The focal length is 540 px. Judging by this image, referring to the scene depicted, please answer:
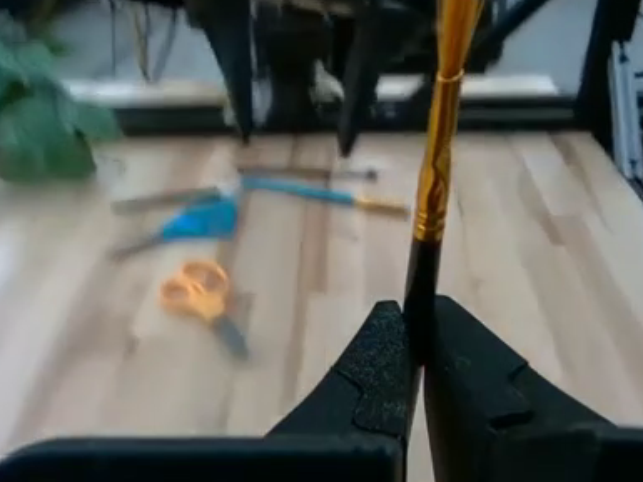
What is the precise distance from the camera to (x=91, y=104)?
576 mm

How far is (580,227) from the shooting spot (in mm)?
480

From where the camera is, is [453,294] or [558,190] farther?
[558,190]

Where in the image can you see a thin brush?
(438, 105)

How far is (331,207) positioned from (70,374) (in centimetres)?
26.4

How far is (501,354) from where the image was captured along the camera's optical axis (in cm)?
7.8

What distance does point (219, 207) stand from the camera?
53.1 cm

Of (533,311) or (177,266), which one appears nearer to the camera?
(533,311)

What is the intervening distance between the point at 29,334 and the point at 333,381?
1.365ft

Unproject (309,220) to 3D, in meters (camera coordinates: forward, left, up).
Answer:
(0.515, 0.010, 0.019)

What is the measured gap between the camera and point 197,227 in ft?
1.663

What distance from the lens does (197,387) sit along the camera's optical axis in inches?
14.53

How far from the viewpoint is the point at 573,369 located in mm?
358

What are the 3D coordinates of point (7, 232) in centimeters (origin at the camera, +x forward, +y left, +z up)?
(52.9, 29.7, 0.8)

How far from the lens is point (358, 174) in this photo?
1.893 feet

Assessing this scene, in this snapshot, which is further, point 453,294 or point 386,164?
point 386,164

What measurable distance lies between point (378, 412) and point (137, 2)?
0.279 m

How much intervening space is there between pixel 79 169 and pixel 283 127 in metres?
0.231
